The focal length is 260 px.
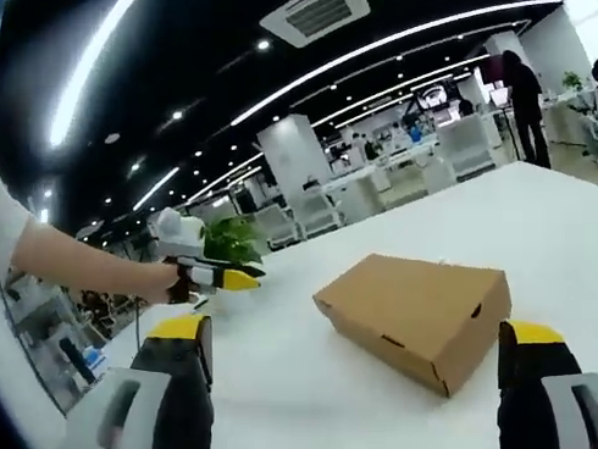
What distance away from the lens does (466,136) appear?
180.0cm

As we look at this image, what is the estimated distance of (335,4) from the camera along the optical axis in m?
1.73

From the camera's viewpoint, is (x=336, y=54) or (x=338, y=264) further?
(x=336, y=54)

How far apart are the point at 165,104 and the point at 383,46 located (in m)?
3.81

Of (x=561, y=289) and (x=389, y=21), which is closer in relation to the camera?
(x=561, y=289)

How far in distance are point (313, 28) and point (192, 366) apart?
2.84 metres

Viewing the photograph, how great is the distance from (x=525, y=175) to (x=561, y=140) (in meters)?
3.72

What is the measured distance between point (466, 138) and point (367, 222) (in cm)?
154.2

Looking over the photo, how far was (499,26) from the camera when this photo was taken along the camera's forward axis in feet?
9.69

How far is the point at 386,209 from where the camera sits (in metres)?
3.96

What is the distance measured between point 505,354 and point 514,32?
7.22m

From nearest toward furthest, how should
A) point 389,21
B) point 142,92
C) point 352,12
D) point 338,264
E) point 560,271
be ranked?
point 560,271, point 338,264, point 352,12, point 142,92, point 389,21

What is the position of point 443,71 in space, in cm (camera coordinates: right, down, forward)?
(339.6, -377.7, 474.9)

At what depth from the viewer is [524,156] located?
2395 millimetres

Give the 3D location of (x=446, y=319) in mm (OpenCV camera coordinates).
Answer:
(154, 107, 234)

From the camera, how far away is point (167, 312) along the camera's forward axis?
1206 mm

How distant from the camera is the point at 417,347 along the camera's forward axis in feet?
0.73

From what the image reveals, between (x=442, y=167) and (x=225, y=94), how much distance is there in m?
3.22

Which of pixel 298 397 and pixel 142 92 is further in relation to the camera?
pixel 142 92

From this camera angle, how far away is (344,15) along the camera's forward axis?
1.95 m

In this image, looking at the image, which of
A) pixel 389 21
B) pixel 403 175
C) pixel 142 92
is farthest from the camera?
pixel 403 175

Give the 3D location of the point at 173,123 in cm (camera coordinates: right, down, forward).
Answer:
(-206.4, -152.3, 354.2)

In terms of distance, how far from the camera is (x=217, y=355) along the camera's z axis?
1.944ft
